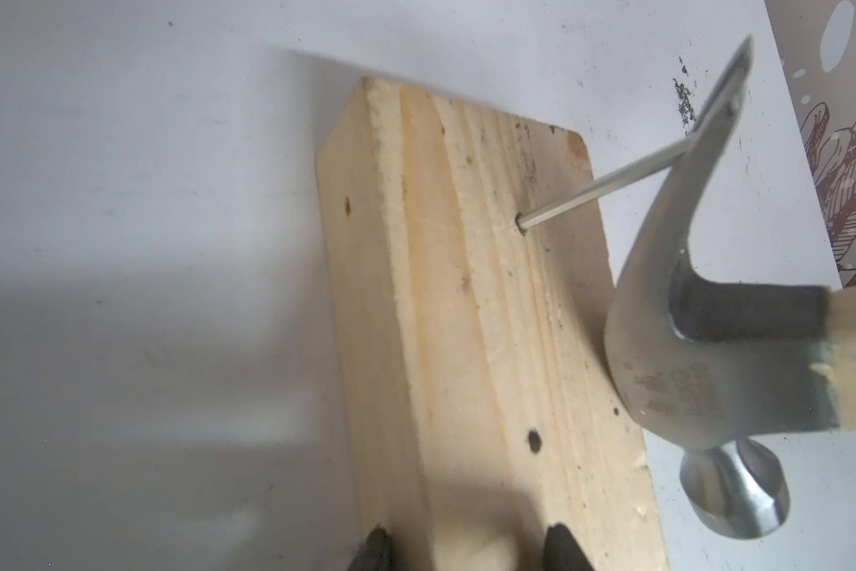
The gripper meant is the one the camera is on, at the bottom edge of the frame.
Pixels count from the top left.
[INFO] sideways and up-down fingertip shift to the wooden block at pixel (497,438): 0.3 inches right; 0.8 inches up
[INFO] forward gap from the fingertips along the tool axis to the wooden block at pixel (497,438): 0.4 inches
